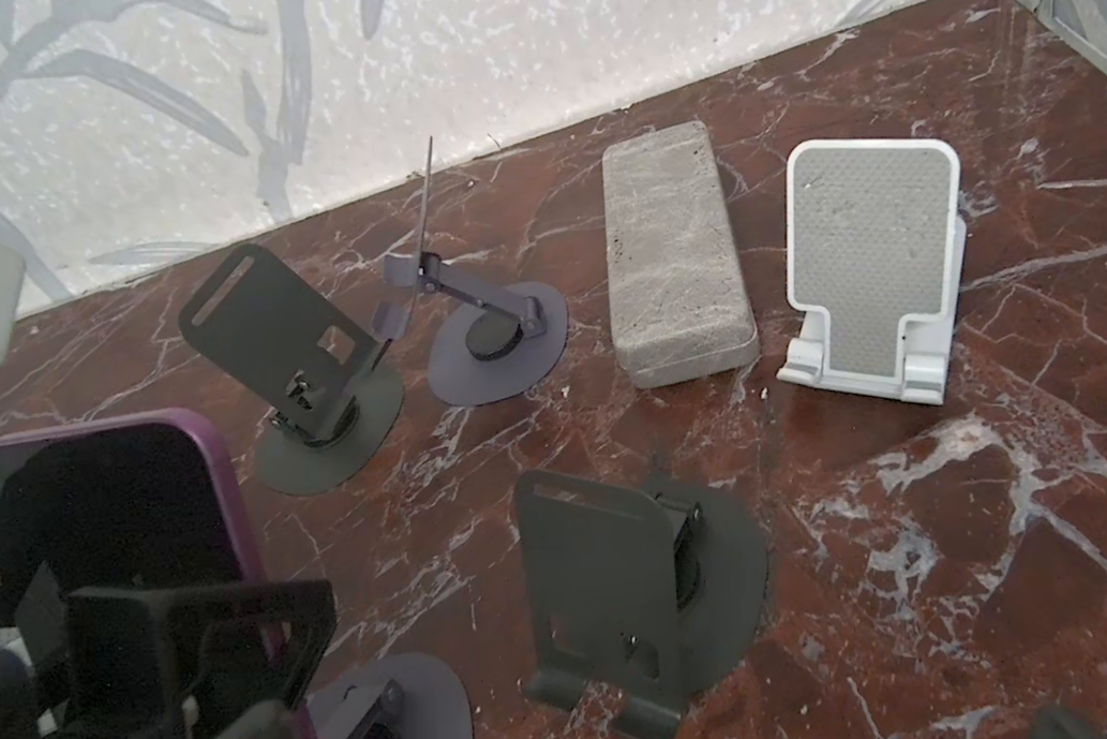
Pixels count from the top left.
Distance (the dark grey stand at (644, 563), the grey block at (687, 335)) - 12.5 cm
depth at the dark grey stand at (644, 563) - 22.8 cm
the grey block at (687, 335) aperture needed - 6.4 cm
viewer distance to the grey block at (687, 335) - 33.3 cm
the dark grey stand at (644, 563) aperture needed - 8.9 cm
